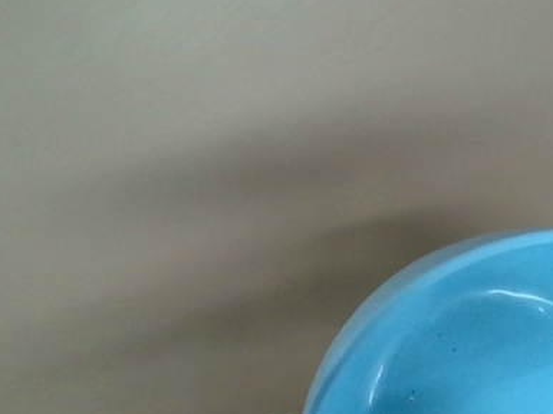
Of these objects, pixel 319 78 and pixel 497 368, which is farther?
pixel 319 78

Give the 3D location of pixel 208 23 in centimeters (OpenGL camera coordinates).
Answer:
(-3.0, 8.4, -26.7)

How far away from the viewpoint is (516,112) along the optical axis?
0.274 metres

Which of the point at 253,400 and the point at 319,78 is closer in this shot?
the point at 319,78

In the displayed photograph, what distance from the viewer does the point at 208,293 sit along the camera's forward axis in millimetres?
296

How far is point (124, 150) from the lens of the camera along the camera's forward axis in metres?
0.281

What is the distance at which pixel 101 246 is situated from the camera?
11.49 inches

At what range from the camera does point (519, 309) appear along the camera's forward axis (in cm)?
16.6

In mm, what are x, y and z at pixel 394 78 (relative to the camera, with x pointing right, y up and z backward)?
(58, 62, -271)

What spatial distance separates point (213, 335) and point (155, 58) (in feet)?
0.470

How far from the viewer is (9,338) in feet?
0.998

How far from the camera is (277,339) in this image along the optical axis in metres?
0.301

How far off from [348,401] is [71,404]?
20.3 cm

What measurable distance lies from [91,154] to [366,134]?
0.441ft

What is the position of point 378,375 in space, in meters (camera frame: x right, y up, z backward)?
(0.033, -0.054, -0.173)

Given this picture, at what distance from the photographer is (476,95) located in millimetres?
272

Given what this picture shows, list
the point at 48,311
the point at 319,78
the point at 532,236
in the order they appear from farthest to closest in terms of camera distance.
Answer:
1. the point at 48,311
2. the point at 319,78
3. the point at 532,236

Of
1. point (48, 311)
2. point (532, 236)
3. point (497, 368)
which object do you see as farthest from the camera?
point (48, 311)

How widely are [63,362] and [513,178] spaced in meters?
0.259

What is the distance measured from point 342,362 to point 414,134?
16.3 centimetres

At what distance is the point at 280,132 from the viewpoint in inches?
10.94

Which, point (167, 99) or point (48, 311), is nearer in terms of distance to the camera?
point (167, 99)

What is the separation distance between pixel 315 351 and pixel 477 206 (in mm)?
118
